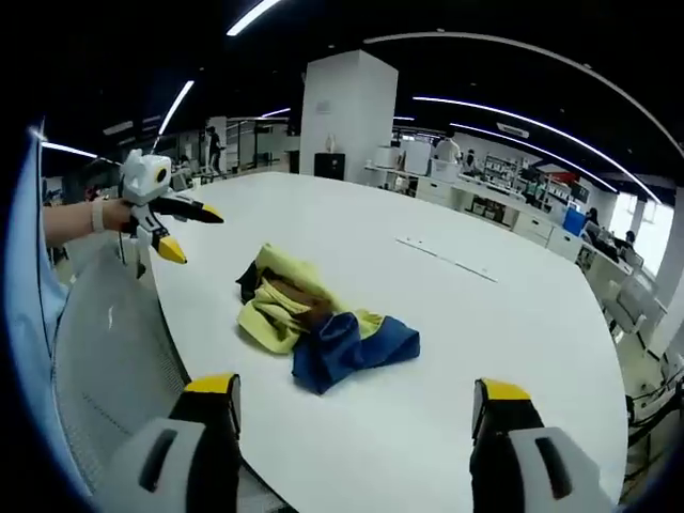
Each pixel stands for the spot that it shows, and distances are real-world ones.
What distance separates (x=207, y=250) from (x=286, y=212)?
0.345 metres

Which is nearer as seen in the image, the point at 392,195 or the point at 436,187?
the point at 392,195

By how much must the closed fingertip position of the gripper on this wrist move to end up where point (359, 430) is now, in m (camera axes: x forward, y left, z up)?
(0.067, 0.004, -0.108)

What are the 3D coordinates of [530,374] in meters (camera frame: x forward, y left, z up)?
(0.245, -0.277, -0.158)

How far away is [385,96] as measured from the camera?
100.85 inches

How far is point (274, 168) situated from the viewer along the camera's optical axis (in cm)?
553.9

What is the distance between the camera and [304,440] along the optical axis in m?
0.178

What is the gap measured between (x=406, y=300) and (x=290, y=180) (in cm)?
129.5

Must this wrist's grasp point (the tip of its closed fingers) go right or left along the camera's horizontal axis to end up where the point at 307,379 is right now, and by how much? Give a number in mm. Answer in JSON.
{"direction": "left", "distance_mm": 65}

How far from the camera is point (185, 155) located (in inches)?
162.23

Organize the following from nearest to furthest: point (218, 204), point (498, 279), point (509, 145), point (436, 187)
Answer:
1. point (498, 279)
2. point (218, 204)
3. point (436, 187)
4. point (509, 145)

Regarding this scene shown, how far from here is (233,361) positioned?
0.247 m

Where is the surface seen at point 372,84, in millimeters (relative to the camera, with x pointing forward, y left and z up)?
(2304, -268, 2610)

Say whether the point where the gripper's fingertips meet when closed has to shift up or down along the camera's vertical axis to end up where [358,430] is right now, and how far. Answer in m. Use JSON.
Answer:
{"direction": "down", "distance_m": 0.108}

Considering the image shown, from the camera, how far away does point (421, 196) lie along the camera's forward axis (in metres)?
2.303

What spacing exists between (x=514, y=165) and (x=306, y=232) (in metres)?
6.593

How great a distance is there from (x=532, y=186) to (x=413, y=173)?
13.093ft

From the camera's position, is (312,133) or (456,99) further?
(456,99)

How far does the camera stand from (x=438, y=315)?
0.361 m

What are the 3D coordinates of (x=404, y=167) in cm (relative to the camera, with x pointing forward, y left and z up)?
(236.6, -59.7, 123.5)

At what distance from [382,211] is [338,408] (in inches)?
30.27

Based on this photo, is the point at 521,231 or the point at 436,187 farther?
the point at 436,187

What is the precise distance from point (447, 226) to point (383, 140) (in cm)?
280.5

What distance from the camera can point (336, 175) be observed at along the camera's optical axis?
2.652 metres

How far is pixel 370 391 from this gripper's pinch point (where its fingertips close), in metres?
0.138

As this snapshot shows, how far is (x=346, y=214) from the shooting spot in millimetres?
785

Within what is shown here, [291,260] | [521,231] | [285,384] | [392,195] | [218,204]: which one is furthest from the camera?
[521,231]
